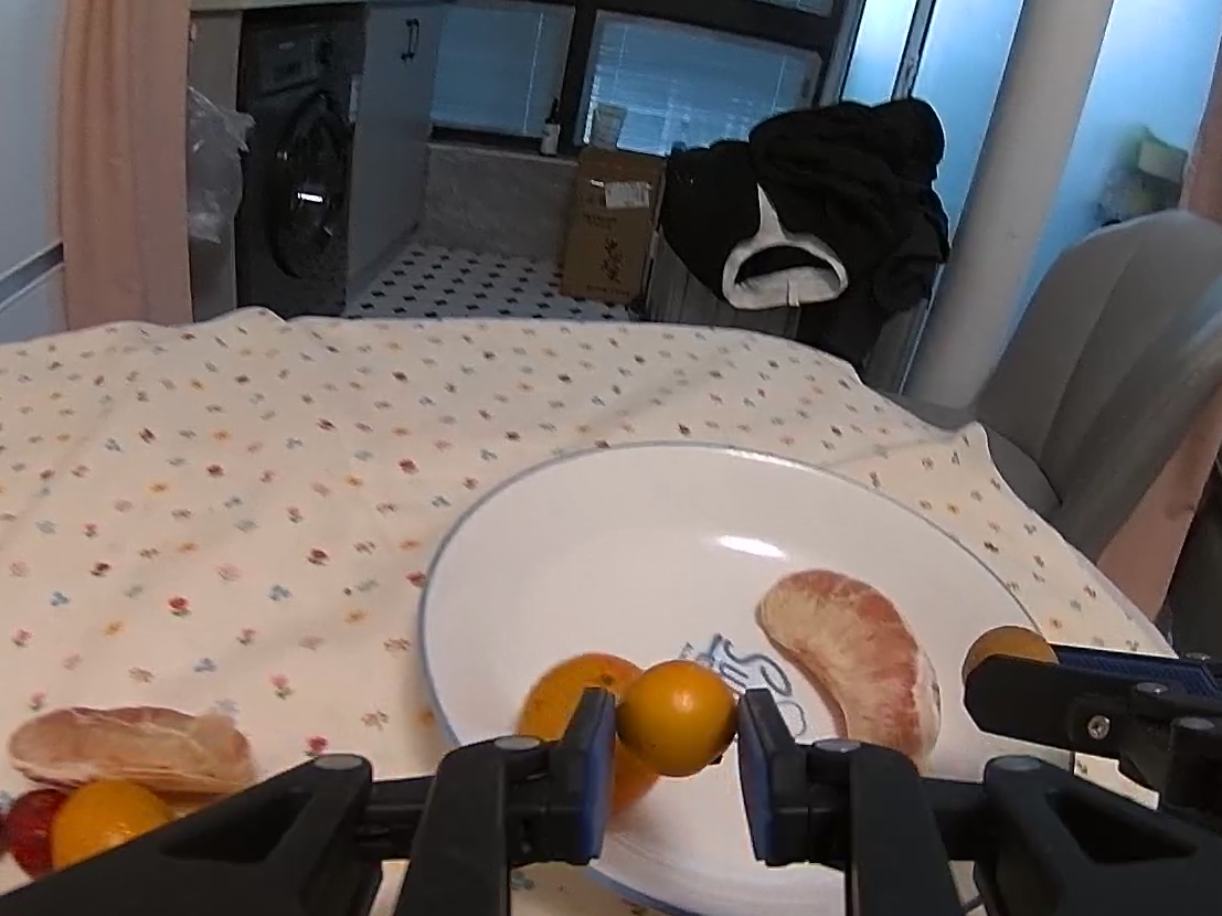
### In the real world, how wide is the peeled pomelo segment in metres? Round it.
0.04 m

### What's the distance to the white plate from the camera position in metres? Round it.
0.31 m

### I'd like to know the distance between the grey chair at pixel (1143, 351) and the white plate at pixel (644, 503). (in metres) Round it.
0.92 m

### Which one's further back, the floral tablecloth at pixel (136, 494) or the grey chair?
The grey chair

